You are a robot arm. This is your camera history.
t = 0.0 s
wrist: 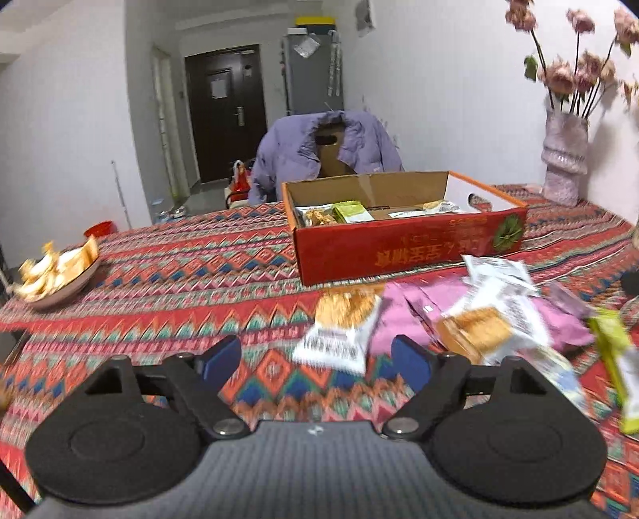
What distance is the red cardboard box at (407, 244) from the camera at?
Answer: 327 millimeters
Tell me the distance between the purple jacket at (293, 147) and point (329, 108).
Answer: 1939 millimeters
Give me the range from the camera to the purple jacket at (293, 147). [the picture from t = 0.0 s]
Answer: 1122 millimeters
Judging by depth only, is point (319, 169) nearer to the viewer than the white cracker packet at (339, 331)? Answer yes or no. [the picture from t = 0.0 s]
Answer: no
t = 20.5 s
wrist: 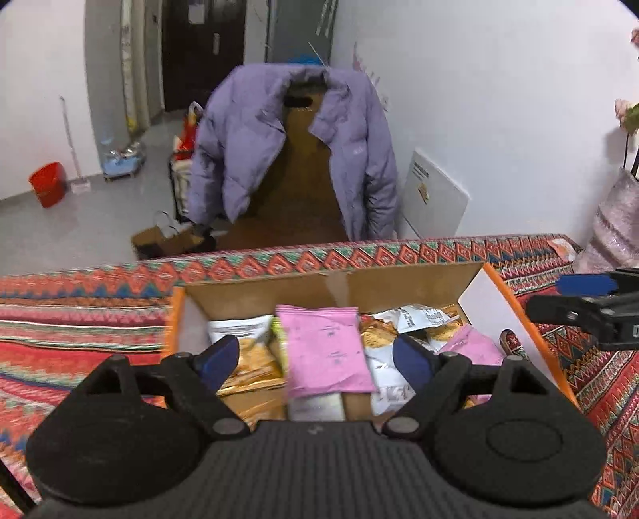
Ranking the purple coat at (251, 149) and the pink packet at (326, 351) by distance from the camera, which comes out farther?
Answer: the purple coat
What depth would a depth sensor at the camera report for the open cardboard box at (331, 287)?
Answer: 282 millimeters
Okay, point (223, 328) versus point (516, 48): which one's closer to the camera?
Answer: point (223, 328)
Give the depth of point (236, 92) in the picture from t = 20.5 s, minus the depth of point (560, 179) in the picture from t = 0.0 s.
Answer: 232 millimeters
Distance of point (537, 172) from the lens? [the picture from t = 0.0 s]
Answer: 751 millimeters
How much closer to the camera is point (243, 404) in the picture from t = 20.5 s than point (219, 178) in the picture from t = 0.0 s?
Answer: 4204 millimeters
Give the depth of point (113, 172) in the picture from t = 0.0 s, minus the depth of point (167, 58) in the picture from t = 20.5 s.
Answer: -847 millimeters
